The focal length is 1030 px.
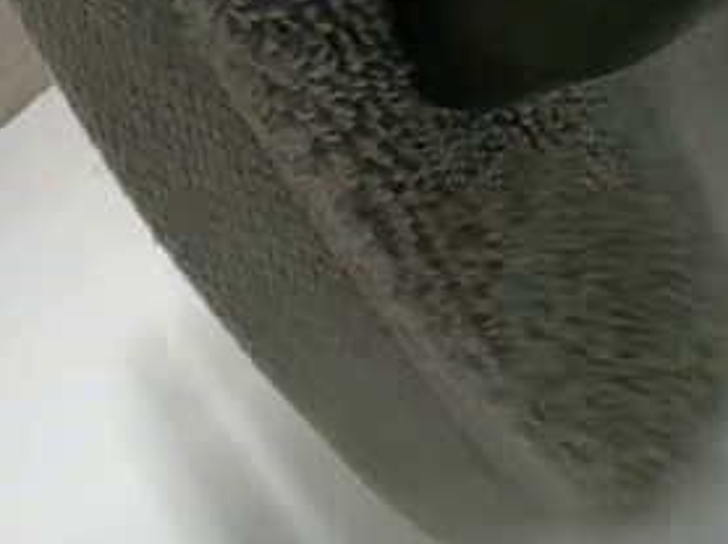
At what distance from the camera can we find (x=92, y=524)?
303mm

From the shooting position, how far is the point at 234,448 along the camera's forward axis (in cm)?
29.1

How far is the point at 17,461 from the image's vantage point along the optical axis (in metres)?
0.350

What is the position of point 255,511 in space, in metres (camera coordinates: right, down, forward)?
(-0.028, 0.060, 0.269)

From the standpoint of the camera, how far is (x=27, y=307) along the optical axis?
427 mm

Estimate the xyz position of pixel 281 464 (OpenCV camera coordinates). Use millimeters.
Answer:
(-22, 50, 276)

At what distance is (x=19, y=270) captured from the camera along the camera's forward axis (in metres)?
0.458

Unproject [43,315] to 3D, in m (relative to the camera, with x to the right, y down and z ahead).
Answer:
(-0.129, 0.017, 0.413)

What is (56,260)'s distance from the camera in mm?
446

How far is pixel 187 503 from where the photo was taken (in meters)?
0.286

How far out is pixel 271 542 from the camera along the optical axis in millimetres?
259

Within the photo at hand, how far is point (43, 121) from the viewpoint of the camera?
1.985 feet
